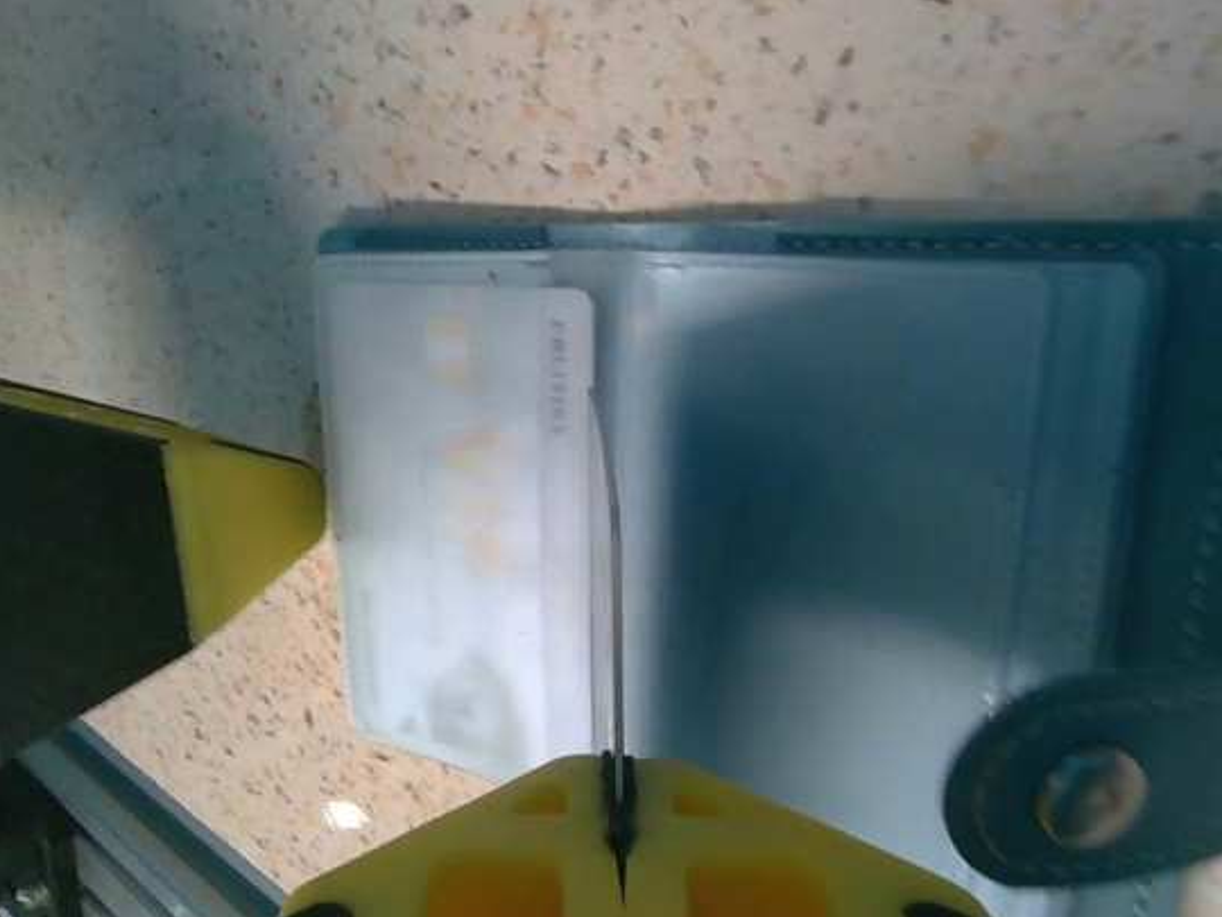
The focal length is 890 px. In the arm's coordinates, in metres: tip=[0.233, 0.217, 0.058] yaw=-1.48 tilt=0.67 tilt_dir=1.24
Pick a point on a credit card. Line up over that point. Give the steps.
Credit card: pixel (496, 515)
Where the gripper would land: (795, 672)
Offset right in the image ~ -0.056 m
Offset up in the image ~ 0.016 m
Image right, in the arm's axes = (cos(yaw), sin(yaw)) = (cos(-1.48), sin(-1.48)) = (0.091, -0.996)
Image up, in the arm's axes = (-sin(yaw), cos(yaw)) = (0.996, 0.091)
Move = offset right * image right + offset up * image up = -0.056 * (0.091, -0.996) + 0.016 * (0.996, 0.091) = (0.011, 0.057) m
New position = tip + move = (0.233, 0.217) + (0.011, 0.057) = (0.244, 0.274) m
Length of the move = sqrt(0.011**2 + 0.057**2) = 0.058 m
Lined up before the move (within 0.02 m)? 0.058 >= 0.02, so no
